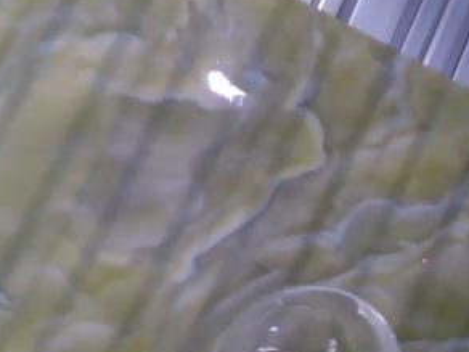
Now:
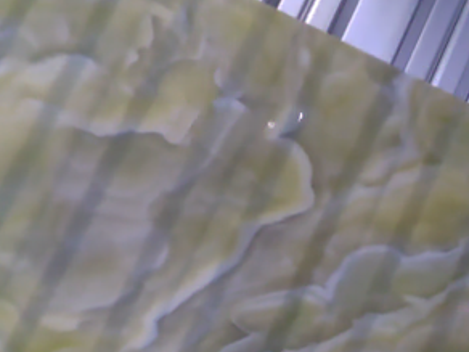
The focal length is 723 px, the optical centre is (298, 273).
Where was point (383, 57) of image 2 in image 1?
[382, 39]
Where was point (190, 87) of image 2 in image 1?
[220, 61]
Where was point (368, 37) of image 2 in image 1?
[370, 23]
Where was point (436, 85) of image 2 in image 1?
[426, 65]
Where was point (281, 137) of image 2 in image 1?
[298, 106]
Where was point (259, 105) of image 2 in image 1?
[279, 78]
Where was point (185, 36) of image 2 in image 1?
[216, 18]
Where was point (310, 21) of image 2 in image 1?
[322, 8]
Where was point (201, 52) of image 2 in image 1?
[230, 31]
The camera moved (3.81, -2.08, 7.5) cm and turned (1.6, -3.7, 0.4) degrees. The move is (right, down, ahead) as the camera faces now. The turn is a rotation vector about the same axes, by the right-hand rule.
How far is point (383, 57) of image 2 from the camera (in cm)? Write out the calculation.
Same point in image 1: (382, 39)
Lens distortion: small
Without the rotation = (382, 39) rotated by (-1.6, 3.7, -0.4) degrees = (427, 58)
Shift in x = 427 - 383 = 44 px
Pixels from centre = 427 - 298 = 129 px
Depth = (focal length * move right - pixels from centre * move ahead) / shift = (723 * 3.81 - 129 * 7.5) / 44 = (2754.63 - 967.5) / 44 = 1787.13 / 44 = 40.6 cm
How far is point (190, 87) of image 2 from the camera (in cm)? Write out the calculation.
Same point in image 1: (220, 61)
Lens distortion: small
Without the rotation = (220, 61) rotated by (-1.6, 3.7, -0.4) degrees = (266, 84)
Shift in x = 266 - 190 = 76 px
Pixels from centre = 266 - 298 = -32 px
Depth = (focal length * move right - pixels from centre * move ahead) / shift = (723 * 3.81 - (-32) * 7.5) / 76 = (2754.63 - (-240)) / 76 = 2994.63 / 76 = 39.4 cm
